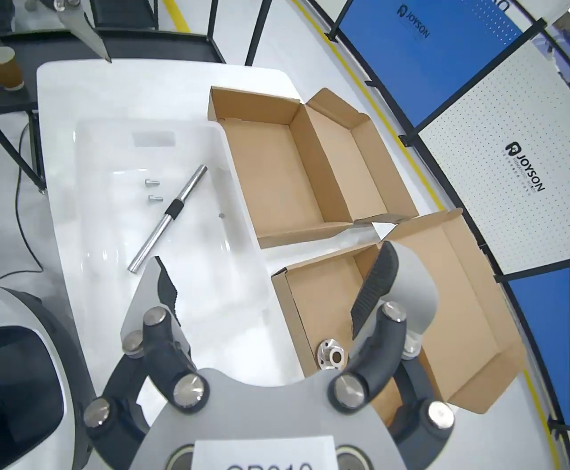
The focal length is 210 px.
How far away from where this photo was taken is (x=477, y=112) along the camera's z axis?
1.544 m

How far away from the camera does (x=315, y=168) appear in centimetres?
48.9

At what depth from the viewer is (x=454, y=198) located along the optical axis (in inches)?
73.06

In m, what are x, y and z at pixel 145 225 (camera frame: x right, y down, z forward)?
(-0.213, -0.009, 0.333)

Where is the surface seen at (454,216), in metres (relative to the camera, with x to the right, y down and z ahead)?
(0.404, -0.035, 0.478)

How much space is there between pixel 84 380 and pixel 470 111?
2671 mm

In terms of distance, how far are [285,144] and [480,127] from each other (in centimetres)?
197.6

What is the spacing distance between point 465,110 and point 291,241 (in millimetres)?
2150

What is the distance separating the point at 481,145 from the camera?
1585 millimetres

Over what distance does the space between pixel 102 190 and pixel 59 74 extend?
0.295 metres

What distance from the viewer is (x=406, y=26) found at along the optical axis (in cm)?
173.3

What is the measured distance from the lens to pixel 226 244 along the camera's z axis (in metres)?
0.371

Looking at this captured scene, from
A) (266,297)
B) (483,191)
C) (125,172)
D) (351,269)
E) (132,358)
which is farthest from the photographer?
(483,191)

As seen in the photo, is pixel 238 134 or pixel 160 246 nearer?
pixel 160 246

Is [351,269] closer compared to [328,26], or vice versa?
[351,269]

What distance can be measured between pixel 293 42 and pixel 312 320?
102.57 inches

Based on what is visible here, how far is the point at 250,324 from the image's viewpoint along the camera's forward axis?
1.140 ft

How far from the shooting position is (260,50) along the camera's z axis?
1.742 metres

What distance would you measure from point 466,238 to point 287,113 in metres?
0.518

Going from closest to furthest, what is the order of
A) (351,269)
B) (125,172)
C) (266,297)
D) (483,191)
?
(266,297), (125,172), (351,269), (483,191)

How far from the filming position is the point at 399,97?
2011mm

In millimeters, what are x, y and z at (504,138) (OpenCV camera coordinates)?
(1674, -699, 1449)

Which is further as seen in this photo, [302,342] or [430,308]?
[302,342]
